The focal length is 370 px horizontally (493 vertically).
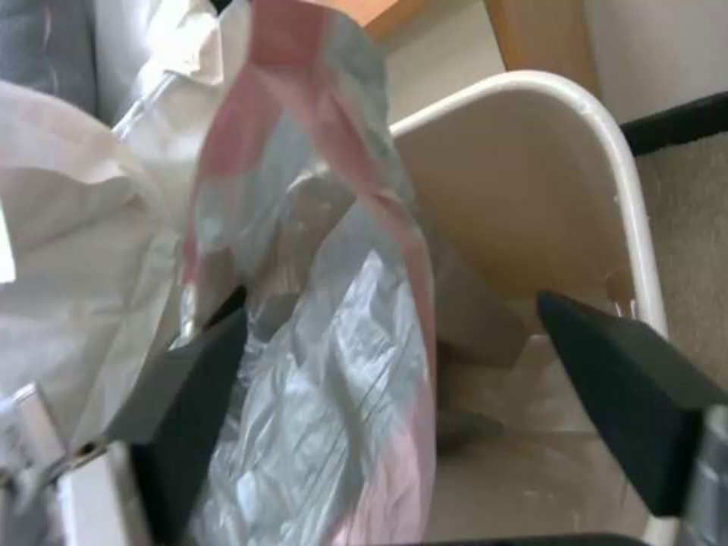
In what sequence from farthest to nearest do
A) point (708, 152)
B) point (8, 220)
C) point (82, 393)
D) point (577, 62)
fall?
1. point (708, 152)
2. point (577, 62)
3. point (82, 393)
4. point (8, 220)

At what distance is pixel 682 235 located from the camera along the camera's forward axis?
0.54 meters

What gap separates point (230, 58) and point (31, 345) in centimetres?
41.6

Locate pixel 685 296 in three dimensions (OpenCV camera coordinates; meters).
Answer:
(0.436, 0.023, 0.498)

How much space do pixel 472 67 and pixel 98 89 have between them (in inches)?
24.50

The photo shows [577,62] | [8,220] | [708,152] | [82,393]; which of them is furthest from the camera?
[708,152]

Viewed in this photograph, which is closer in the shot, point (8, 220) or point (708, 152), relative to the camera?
point (8, 220)

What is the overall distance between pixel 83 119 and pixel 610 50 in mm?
730

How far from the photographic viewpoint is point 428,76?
1.138ft

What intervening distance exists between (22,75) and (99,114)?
0.13 metres

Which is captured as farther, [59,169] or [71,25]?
[71,25]

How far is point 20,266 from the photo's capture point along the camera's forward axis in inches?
14.47

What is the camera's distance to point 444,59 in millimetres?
332

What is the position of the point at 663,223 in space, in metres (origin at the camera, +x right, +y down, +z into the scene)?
(0.460, -0.059, 0.565)

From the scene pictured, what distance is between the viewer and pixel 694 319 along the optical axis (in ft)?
1.57

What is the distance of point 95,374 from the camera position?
40.6 cm

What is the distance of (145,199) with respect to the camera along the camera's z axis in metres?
0.42

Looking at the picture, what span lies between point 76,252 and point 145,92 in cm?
25.2

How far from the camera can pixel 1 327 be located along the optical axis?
361mm

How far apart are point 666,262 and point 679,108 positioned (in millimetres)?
206

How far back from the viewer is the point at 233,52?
61.2 centimetres

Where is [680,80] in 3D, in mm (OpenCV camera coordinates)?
(490, -227, 569)

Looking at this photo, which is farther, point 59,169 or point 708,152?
point 708,152
